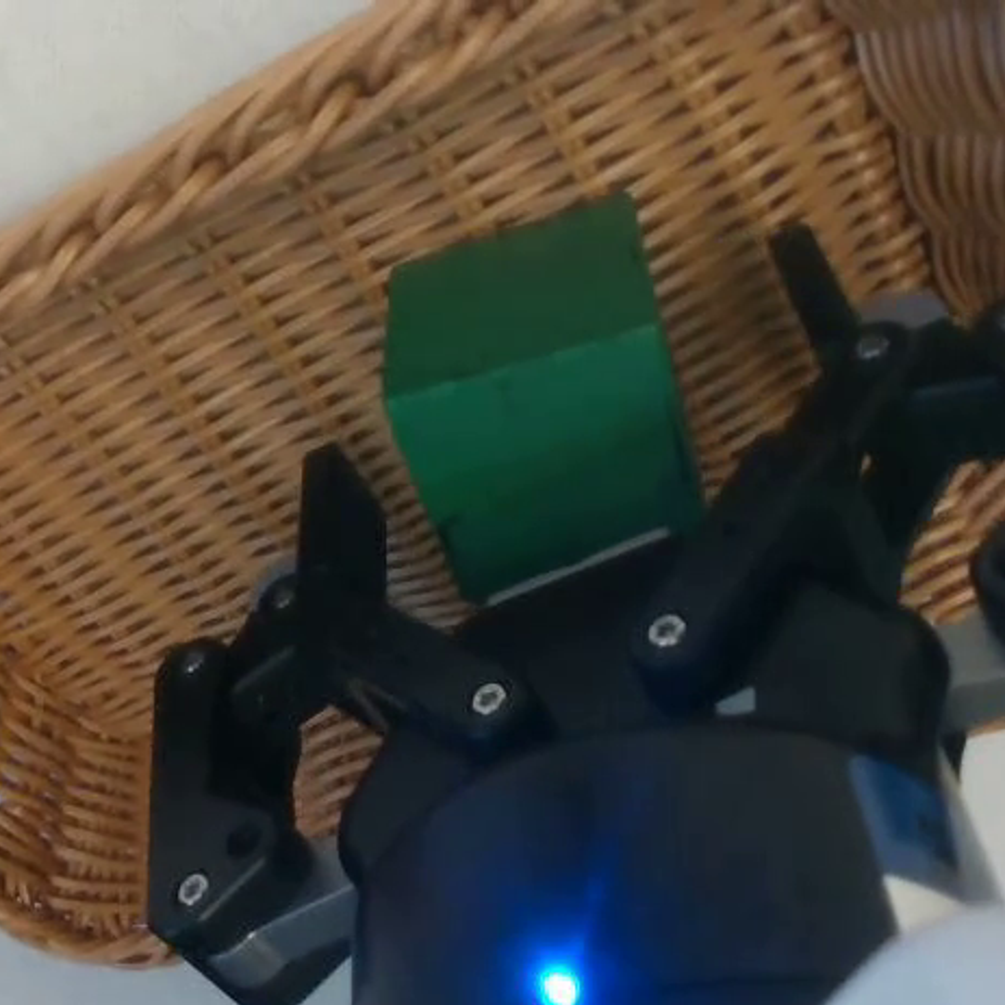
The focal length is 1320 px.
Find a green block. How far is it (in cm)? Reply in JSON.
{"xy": [539, 415], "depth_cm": 22.6}
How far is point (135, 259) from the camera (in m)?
0.272
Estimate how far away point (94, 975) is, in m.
0.464
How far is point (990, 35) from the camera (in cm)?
20.2
